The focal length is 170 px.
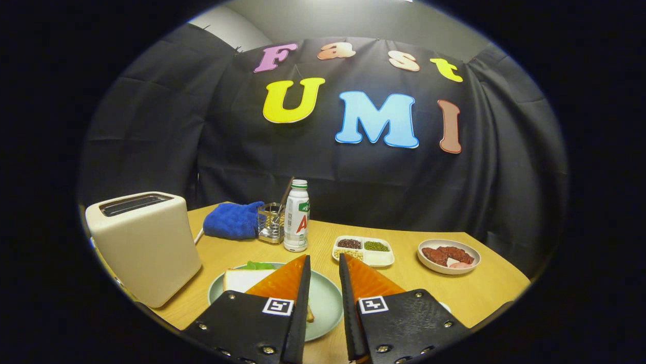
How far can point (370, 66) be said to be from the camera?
0.671 m

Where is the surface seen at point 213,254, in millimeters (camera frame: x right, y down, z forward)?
(-267, 196, 311)

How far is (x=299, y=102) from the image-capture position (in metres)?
0.750

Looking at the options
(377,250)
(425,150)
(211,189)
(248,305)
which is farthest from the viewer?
(211,189)

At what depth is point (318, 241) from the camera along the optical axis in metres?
0.475

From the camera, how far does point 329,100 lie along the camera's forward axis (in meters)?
0.720

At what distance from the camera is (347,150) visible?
2.326ft

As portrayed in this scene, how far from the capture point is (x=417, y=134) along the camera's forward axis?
0.638 m

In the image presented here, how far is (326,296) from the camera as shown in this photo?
0.219m

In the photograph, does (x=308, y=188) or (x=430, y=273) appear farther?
(x=308, y=188)

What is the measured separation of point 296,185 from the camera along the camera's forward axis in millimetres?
405

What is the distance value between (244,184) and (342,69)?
0.868 meters

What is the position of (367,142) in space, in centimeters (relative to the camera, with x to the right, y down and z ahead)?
(19.1, -19.3, 69.0)

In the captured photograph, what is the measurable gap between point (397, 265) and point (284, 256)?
285 mm

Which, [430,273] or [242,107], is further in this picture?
[242,107]

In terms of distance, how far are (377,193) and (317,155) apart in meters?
0.319

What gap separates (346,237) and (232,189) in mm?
674
